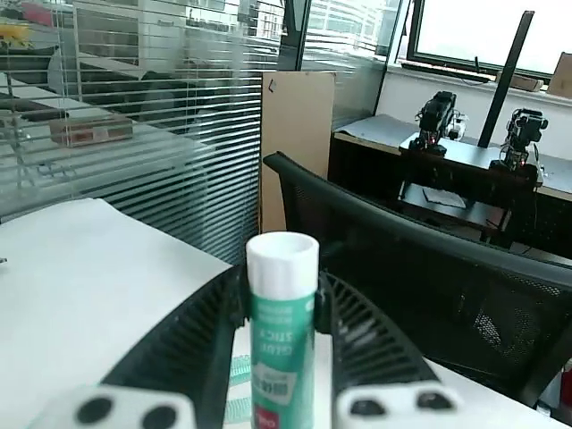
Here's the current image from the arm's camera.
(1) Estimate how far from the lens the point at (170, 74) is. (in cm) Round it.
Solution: 95
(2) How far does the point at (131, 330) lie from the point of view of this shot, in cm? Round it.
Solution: 53
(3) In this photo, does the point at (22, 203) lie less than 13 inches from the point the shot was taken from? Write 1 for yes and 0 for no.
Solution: 0
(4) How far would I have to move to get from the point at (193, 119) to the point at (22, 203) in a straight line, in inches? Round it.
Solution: 18
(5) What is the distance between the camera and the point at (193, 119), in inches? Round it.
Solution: 41
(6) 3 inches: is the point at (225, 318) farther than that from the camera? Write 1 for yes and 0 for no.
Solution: 1
